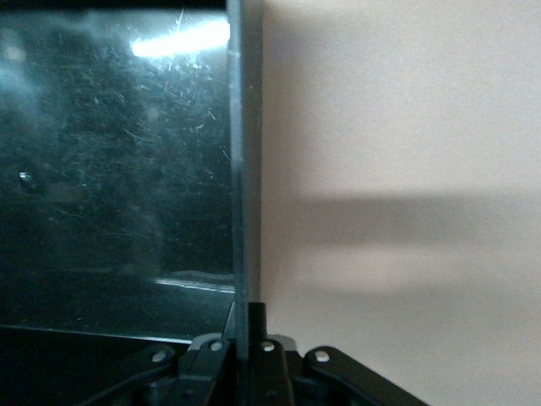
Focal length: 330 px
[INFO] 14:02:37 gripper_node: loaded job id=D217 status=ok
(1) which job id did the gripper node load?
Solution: It loaded job D217.
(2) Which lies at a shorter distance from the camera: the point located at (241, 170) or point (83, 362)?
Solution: point located at (241, 170)
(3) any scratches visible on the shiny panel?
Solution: Yes, there are lots of fine scratches on it.
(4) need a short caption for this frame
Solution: Black gripper at the edge of a scuffed dark panel beside a pale surface.
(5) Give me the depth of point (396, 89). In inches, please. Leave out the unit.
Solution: 7.4
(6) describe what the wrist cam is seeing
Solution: A close-up of a glossy, scratched black surface with a dark upright edge on the left, a plain pale surface on the right, and black gripper parts at the bottom.
